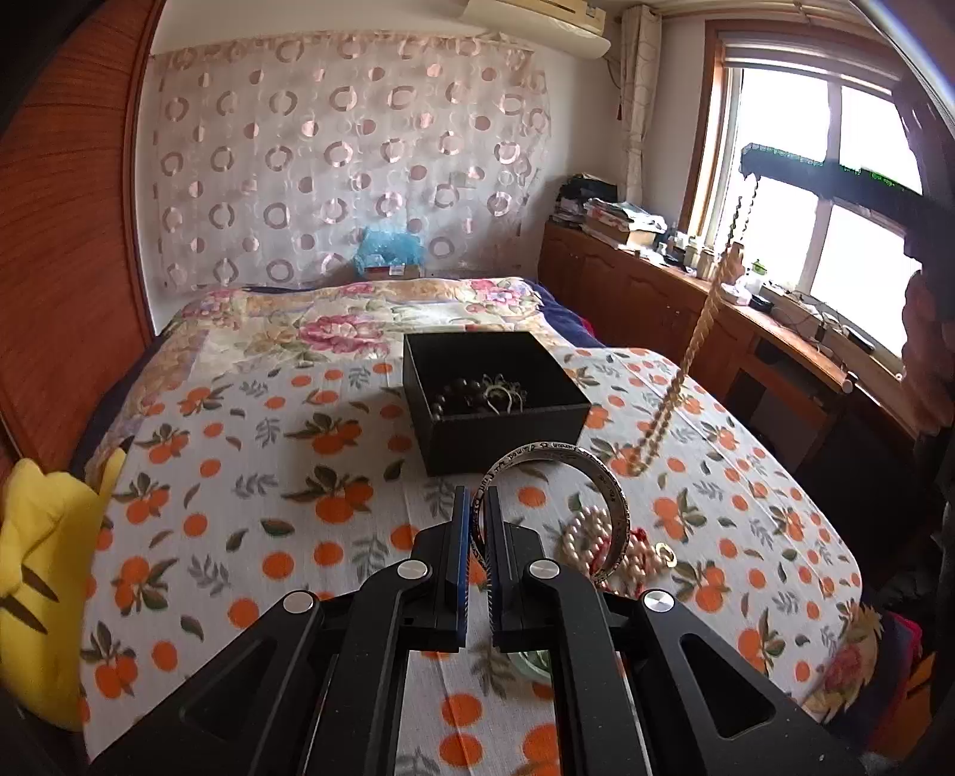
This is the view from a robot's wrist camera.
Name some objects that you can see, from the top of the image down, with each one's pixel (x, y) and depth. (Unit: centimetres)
- cardboard box: [635, 239], 160.1 cm
- blue plastic bag: [377, 248], 185.3 cm
- cardboard box: [401, 271], 180.5 cm
- wooden cabinet: [627, 300], 164.1 cm
- floral blanket: [239, 331], 98.1 cm
- black box: [556, 409], 26.6 cm
- pearl bead bracelet: [585, 542], 23.5 cm

